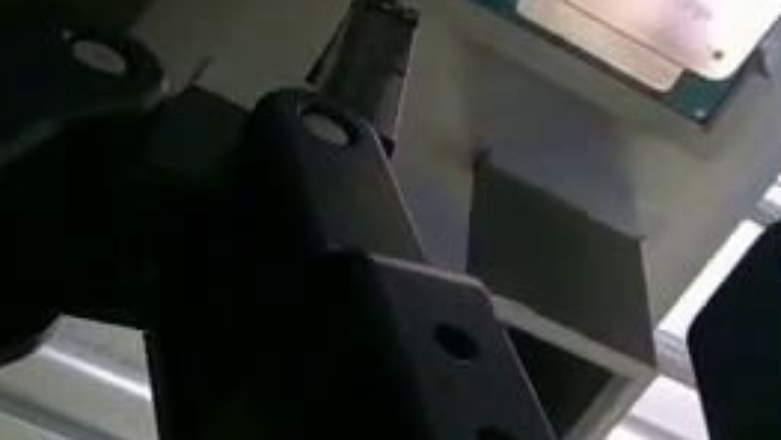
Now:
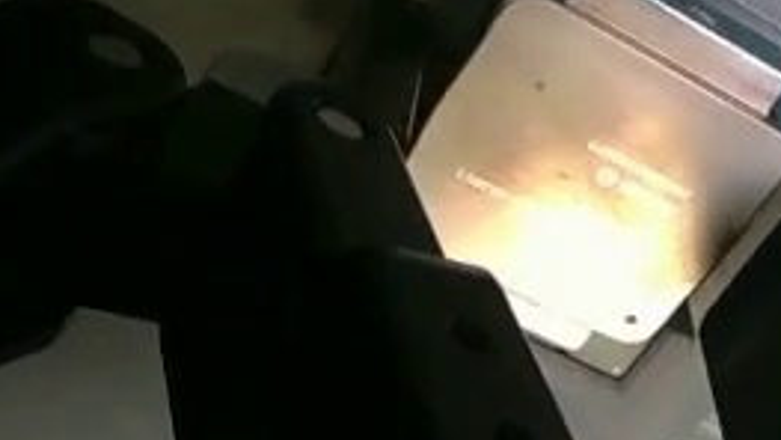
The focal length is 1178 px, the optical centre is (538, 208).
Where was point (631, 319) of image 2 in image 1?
[717, 55]
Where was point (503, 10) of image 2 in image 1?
out of view
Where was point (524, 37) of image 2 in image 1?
out of view
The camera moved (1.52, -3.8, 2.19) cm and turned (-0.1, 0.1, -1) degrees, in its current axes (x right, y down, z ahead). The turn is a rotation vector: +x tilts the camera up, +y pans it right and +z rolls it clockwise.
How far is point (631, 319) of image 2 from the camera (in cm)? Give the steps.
In image 1: (717, 55)
Lens distortion: small
Without the rotation = (717, 55) rotated by (0.1, -0.1, 1) degrees = (718, 56)
Parallax in y = 56 − 319 = -263 px
Pixels from centre = 56 − 208 = -152 px
Depth = (focal length × move down − pixels from centre × move ahead) / parallax = (1178 × (-3.8) − (-152) × 2.19) / (-263) = (-4476.4 − (-332.88)) / (-263) = -4143.52 / (-263) = 15.8 cm
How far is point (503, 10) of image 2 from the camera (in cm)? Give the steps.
In image 1: out of view, so can't triangulate
Estimated depth ≈ 13.4 cm
